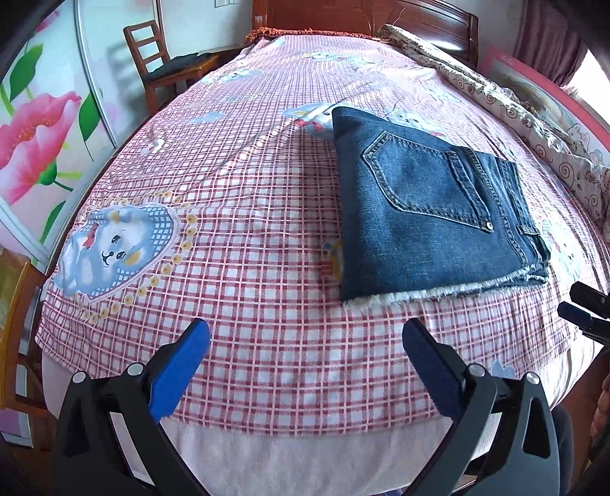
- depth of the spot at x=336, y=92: 39.8 cm.
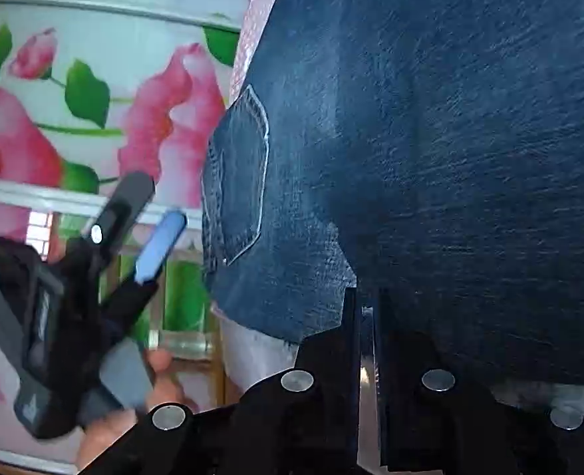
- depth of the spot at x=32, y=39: 127.5 cm.
